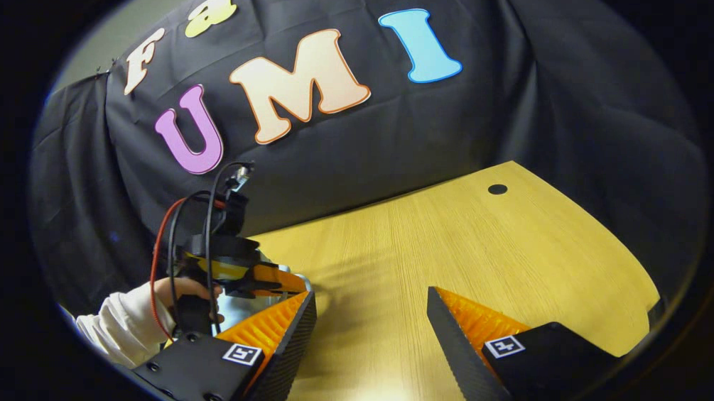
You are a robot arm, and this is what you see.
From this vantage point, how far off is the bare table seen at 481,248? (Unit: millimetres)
approx. 410 millimetres
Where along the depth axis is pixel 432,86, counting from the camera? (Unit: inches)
approx. 21.0 inches
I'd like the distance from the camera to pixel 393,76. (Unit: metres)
approx. 0.525 metres
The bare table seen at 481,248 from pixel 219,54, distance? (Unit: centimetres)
approx. 94.2 centimetres
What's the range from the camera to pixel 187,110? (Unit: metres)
approx. 0.519 metres
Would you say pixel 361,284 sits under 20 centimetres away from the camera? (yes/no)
no
